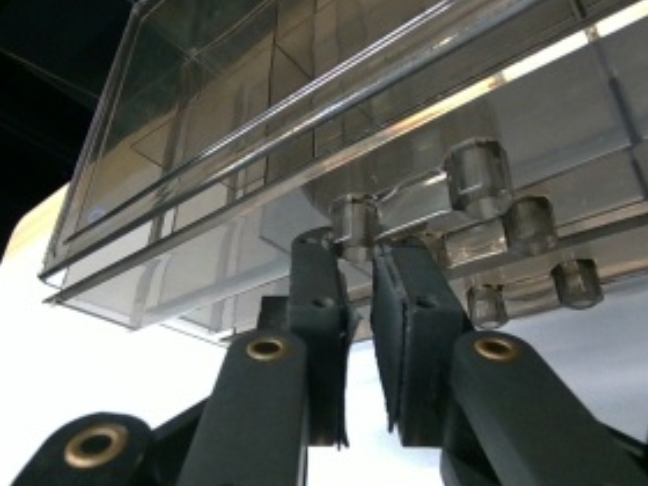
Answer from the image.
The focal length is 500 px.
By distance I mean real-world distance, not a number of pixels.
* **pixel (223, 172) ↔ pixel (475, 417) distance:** 2.8 inches
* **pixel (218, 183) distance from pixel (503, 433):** 3.1 inches
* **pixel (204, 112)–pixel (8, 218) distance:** 54.3 inches
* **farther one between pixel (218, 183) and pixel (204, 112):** Pixel (204, 112)
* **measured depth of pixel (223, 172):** 4.3 inches
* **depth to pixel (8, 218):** 52.6 inches
